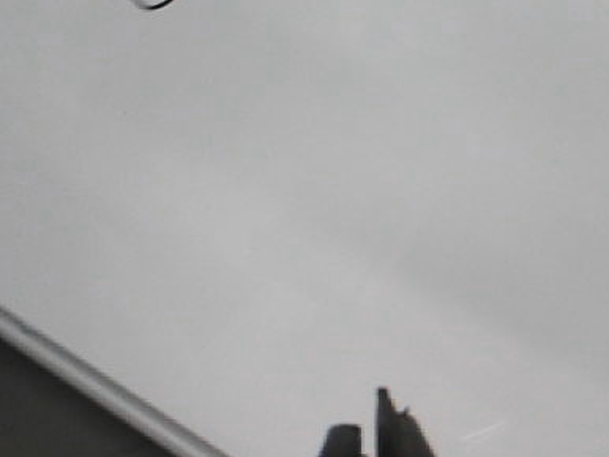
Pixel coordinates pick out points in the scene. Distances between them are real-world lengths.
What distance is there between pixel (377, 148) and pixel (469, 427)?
13.5cm

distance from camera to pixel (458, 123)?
32.6cm

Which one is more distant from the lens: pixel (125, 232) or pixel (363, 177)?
Pixel (125, 232)

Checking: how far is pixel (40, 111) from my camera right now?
44.1cm

